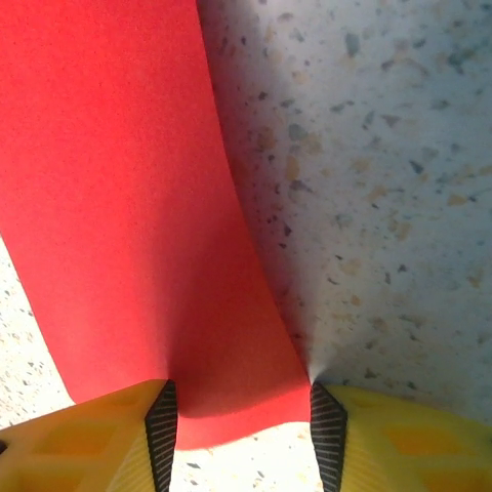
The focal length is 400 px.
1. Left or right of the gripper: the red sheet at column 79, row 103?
left
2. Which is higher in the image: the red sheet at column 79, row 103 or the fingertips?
the red sheet at column 79, row 103
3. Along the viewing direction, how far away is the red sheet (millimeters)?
91 mm
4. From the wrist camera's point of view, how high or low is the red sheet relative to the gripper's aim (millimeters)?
up: 62 mm
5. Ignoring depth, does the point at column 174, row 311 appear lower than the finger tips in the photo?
no
